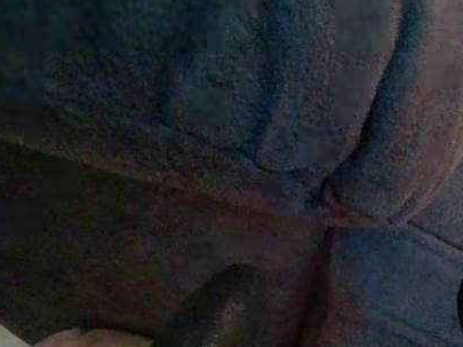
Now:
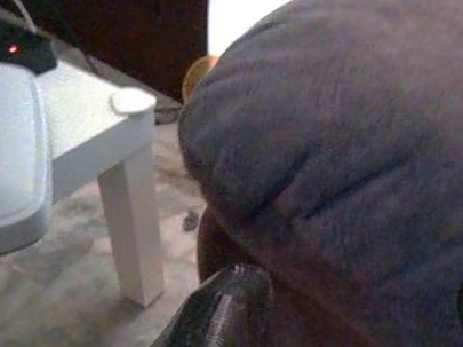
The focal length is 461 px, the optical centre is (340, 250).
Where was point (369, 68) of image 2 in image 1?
out of view
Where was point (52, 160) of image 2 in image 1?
out of view
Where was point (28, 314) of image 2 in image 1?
out of view
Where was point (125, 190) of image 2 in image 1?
out of view
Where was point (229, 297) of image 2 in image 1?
on the gripper
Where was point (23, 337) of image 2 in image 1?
out of view
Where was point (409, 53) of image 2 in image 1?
out of view
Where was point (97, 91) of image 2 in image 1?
out of view
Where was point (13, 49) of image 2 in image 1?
out of view
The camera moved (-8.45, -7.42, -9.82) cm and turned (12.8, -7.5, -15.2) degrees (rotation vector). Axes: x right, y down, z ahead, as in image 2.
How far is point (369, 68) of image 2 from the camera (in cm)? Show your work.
In image 1: out of view, so can't triangulate
Estimated depth ~ 15.9 cm
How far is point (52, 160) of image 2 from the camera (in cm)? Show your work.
In image 1: out of view, so can't triangulate
Estimated depth ~ 39.9 cm
